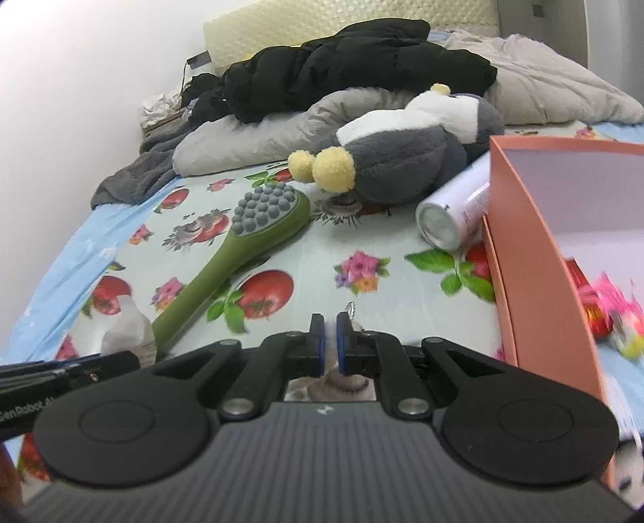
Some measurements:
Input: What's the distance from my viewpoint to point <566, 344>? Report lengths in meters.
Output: 0.099 m.
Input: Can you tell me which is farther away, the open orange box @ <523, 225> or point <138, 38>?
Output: Point <138, 38>.
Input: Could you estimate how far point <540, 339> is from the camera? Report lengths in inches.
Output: 5.2 in.
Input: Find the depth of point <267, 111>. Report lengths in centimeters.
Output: 61.8 cm.
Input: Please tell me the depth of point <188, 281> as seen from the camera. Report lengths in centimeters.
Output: 36.4 cm.
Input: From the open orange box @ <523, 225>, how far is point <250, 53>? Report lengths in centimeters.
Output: 187.7 cm.
